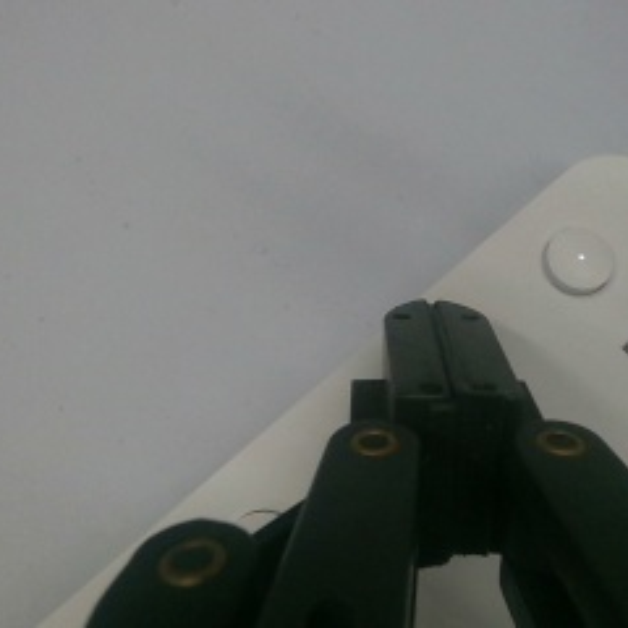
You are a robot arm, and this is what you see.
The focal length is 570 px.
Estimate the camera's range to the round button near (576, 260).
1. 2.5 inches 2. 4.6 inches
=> 2
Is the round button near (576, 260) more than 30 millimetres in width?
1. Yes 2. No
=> 2
